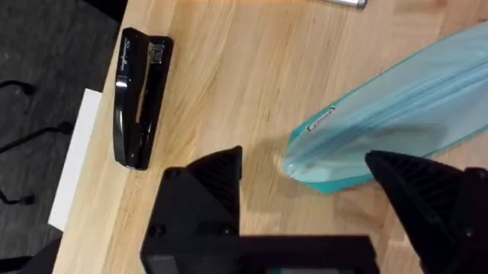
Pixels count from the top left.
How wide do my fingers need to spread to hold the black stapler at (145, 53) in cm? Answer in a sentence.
I'd put it at 6.1 centimetres.
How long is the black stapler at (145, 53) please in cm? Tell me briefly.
16.6 centimetres.
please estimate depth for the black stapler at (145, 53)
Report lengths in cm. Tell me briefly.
Close to 35.0 centimetres.
